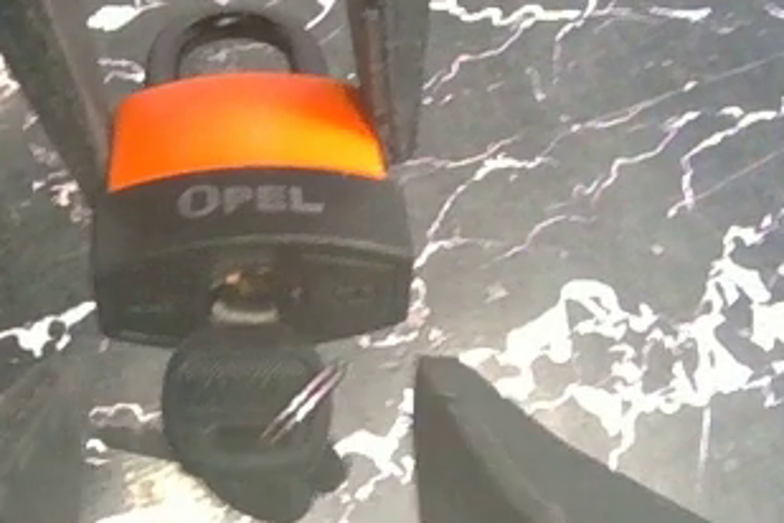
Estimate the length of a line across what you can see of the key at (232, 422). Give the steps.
True size ≈ 2.2 cm
Endpoints: (163, 424), (328, 420)
Size in the image = √((328 − 163)² + (424 − 420)²) = 165 px
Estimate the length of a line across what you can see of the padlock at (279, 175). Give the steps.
True size ≈ 4.2 cm
Endpoints: (107, 182), (386, 172)
Size in the image = √((386 − 107)² + (182 − 172)²) = 279 px
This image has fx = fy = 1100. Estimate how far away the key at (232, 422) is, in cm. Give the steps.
Distance from the camera = focal length × true size ÷ size in the image = 1100 × 2.2 ÷ 165 = 14.7 cm
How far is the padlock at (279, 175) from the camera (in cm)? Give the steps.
Distance from the camera = focal length × true size ÷ size in the image = 1100 × 4.2 ÷ 279 = 16.6 cm
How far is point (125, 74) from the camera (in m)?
0.376
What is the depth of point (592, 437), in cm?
36.9
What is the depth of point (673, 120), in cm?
42.7
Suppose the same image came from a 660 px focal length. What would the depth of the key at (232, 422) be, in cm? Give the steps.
Distance from the camera = focal length × true size ÷ size in the image = 660 × 2.2 ÷ 165 = 8.8 cm
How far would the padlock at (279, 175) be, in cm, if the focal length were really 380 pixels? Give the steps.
Distance from the camera = focal length × true size ÷ size in the image = 380 × 4.2 ÷ 279 = 5.7 cm
